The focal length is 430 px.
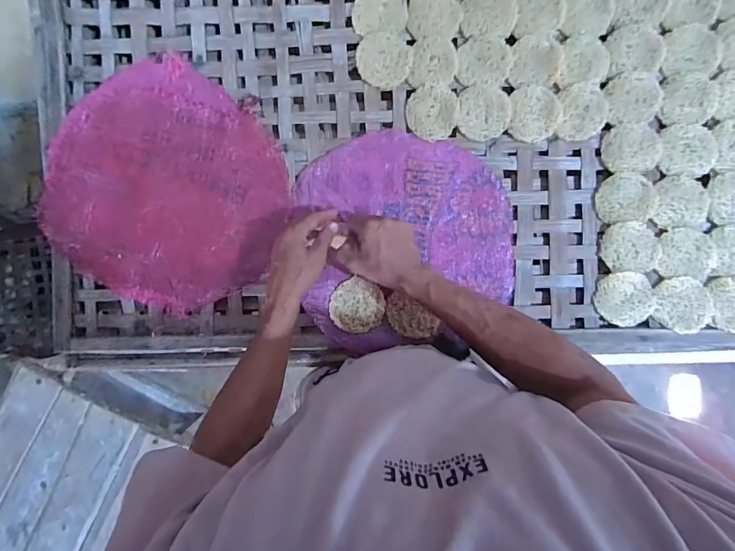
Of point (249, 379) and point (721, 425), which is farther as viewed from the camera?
point (721, 425)

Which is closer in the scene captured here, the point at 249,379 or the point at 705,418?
the point at 249,379

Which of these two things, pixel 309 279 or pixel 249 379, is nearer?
pixel 249 379

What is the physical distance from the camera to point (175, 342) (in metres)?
0.62

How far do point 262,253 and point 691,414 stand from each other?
4.430ft

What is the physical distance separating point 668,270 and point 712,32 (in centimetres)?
33.2

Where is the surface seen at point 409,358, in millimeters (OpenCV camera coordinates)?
(45, 90, 467)

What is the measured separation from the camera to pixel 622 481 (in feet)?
0.84

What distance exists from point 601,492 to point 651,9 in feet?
2.19

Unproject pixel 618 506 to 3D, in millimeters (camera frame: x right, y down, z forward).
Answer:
(138, 128, 242)

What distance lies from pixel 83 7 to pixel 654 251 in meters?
0.91

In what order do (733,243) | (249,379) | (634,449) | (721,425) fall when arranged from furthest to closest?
1. (721,425)
2. (733,243)
3. (249,379)
4. (634,449)

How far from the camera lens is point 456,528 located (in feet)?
0.76

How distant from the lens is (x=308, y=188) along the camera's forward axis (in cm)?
64.1

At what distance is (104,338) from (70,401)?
61.3 cm

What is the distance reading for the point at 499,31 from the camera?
62.2 cm

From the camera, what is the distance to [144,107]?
0.63 m

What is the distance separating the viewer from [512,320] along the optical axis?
46.9cm

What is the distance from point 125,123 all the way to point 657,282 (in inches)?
31.58

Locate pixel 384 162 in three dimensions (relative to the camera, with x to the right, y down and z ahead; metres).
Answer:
(0.025, -0.167, 0.635)

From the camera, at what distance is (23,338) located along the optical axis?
130.3cm

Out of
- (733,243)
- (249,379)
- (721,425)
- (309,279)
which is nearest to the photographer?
(249,379)

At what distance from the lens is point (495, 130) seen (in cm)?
62.9
